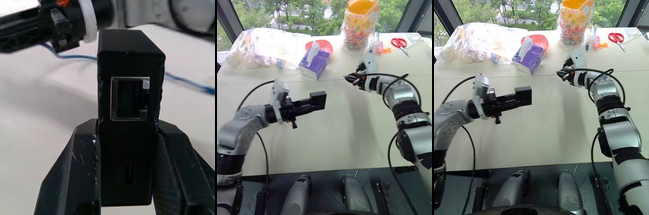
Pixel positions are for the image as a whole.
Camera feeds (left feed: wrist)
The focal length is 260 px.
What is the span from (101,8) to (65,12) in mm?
36

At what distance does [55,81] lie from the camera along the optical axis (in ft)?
1.151

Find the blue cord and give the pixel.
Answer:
(190, 83)

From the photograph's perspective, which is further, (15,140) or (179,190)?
(15,140)

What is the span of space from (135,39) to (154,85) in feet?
0.076

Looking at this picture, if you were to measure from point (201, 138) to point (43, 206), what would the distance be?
31.0 centimetres

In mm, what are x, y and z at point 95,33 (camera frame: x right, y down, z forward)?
(-13, -75, 257)

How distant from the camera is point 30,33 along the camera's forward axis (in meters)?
0.241

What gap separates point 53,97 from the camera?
0.319 metres

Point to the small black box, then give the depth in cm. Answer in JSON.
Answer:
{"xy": [128, 111], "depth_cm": 8.2}

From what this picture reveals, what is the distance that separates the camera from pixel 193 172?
2.66 inches

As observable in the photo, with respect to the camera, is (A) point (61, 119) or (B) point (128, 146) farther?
(A) point (61, 119)

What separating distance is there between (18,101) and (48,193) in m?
0.249

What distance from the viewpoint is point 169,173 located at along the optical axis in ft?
0.231

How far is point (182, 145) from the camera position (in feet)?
0.257

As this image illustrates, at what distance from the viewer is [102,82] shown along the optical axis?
3.23 inches

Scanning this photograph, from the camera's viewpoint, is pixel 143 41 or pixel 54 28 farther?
pixel 54 28

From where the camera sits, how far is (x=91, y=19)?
9.65 inches

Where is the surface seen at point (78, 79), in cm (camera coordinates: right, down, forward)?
(-4.2, -4.0, 36.6)
